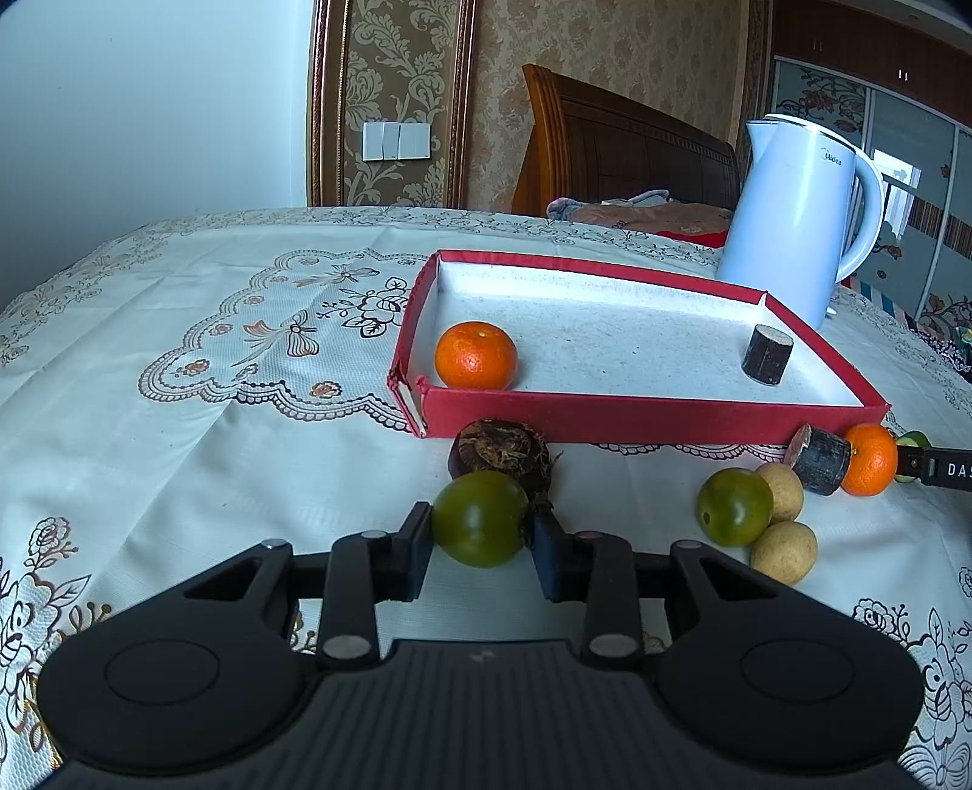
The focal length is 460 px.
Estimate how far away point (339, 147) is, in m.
0.83
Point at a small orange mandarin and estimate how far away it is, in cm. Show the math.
Pixel: (475, 355)
Edges: (434, 355), (517, 355)
Size in pixels = 517 − 434 = 83 px
True size ≈ 4.3 cm
Distance from the camera = focal length × true size ÷ size in pixels = 460 × 4.3 ÷ 83 = 23.8 cm
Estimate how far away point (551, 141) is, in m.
1.12
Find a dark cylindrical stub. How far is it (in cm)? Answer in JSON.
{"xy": [766, 354], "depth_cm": 27.8}
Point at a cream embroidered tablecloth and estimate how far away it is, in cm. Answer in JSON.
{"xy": [182, 340], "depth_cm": 27.9}
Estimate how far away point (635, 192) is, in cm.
146.1
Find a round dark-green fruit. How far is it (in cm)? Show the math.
Pixel: (479, 519)
Edges: (473, 567), (485, 470)
Size in pixels = √((485 − 473)² + (567 − 470)²) = 98 px
True size ≈ 3.2 cm
Distance from the camera = focal length × true size ÷ size in pixels = 460 × 3.2 ÷ 98 = 15.0 cm
